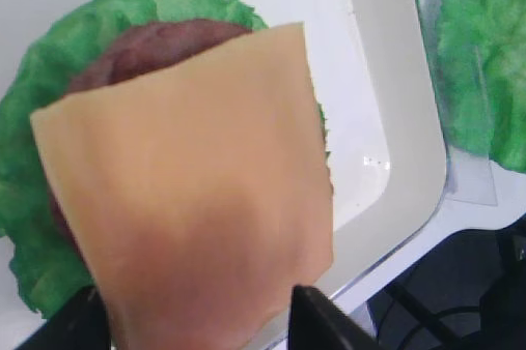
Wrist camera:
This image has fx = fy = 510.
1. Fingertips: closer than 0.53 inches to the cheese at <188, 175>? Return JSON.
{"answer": false}
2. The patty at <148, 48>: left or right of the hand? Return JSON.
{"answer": "left"}
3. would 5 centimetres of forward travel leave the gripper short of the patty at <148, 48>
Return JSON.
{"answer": false}
